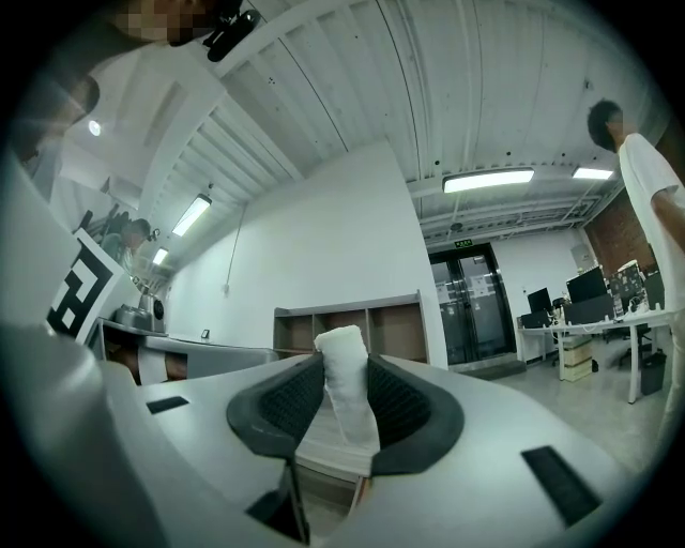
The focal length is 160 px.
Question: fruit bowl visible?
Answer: No.

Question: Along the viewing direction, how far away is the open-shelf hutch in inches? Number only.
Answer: 31.2

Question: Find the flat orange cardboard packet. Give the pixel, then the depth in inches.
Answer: Can't see any flat orange cardboard packet.

